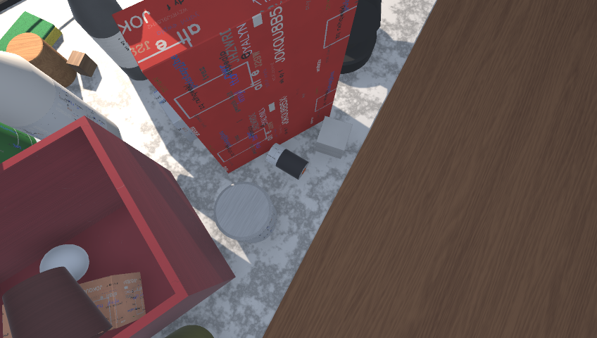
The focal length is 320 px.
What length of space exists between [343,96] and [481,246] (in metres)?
1.01

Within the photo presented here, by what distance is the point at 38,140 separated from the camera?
0.50 meters

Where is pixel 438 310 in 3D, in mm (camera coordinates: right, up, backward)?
(509, -517, -1166)

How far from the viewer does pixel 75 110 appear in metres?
0.43

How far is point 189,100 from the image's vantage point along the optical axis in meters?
0.29

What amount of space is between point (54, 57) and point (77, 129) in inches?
12.06

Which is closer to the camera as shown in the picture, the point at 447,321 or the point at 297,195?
the point at 297,195

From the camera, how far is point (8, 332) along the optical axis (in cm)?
38.7

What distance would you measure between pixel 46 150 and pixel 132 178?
8.0cm

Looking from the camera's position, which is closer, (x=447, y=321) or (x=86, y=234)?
(x=86, y=234)

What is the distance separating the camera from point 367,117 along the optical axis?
54.9 centimetres

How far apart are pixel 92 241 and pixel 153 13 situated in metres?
0.40

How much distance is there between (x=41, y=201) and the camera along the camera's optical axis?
36.8 centimetres

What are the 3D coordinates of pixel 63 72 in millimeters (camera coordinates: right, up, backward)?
(-394, 161, -537)

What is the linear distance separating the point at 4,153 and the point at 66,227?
0.419 ft

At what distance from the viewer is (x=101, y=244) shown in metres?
0.49

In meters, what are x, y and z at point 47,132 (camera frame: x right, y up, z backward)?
(-0.320, 0.046, -0.408)

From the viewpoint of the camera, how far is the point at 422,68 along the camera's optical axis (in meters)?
1.42

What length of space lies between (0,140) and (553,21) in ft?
6.61

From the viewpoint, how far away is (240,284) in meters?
0.48

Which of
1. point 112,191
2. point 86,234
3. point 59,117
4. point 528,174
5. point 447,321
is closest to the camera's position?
point 59,117

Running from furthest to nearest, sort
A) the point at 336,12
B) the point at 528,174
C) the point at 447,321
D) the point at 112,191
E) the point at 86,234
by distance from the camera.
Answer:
the point at 528,174, the point at 447,321, the point at 86,234, the point at 112,191, the point at 336,12

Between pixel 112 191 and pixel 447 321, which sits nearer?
pixel 112 191
